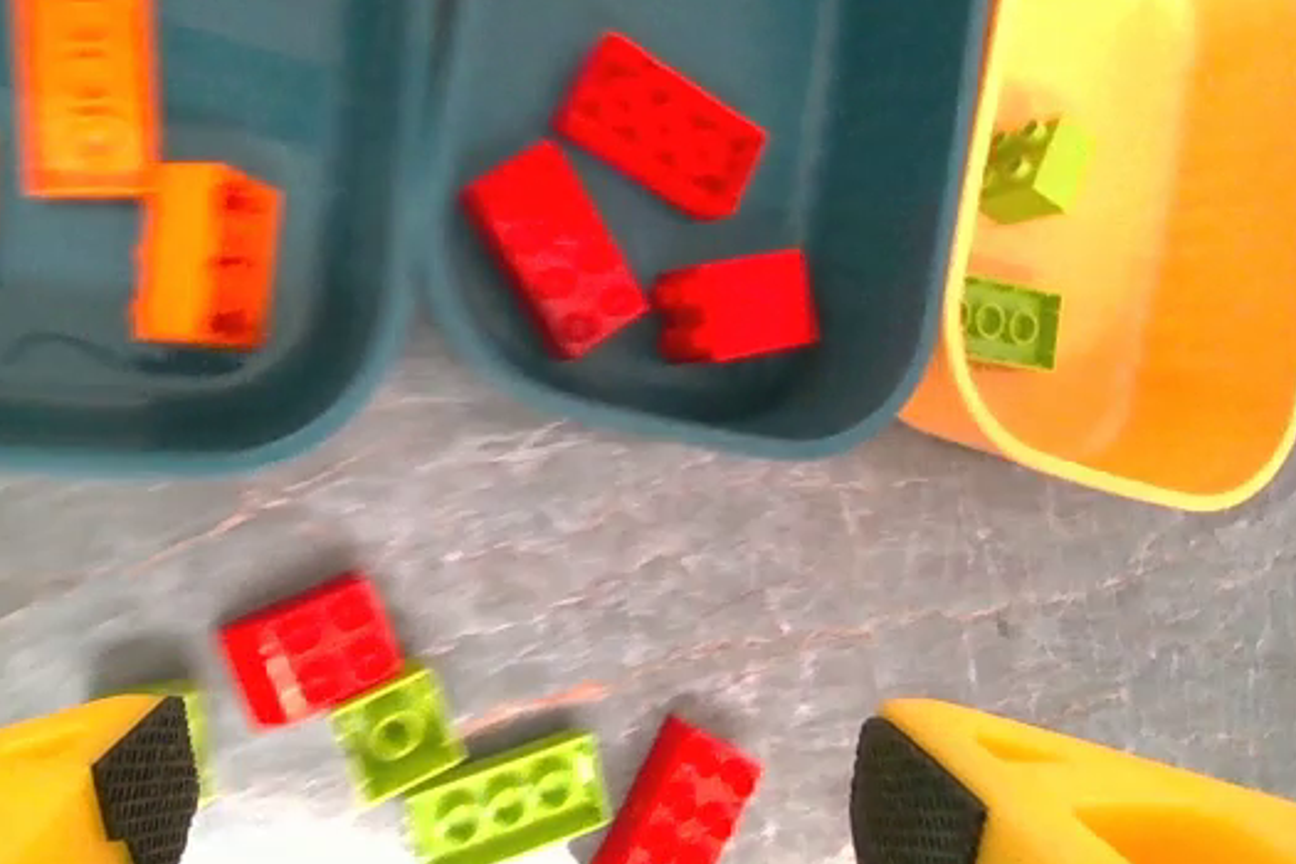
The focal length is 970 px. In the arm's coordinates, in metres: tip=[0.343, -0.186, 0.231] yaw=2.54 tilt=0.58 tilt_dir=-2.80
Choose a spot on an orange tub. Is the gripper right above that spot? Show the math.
Orange tub: at (1178, 406)
Going straight down, the gripper lands at: (280, 507)
Gap right in the image ≈ 0.345 m
Gap up in the image ≈ 0.024 m
Image right, in the arm's axes = (cos(yaw), sin(yaw)) = (cos(2.54), sin(2.54)) = (-0.824, 0.566)
Image up, in the arm's axes = (-sin(yaw), cos(yaw)) = (-0.566, -0.824)
Move = gap right × image right + gap up × image up = 0.345 × (-0.824, 0.566) + 0.024 × (-0.566, -0.824) = (-0.298, 0.175) m
New position = tip + move = (0.343, -0.186) + (-0.298, 0.175) = (0.045, -0.011) m
Length of the move = √((-0.298)² + 0.175²) = 0.346 m
Lined up (within 0.02 m)? 0.346 ≥ 0.02, so no
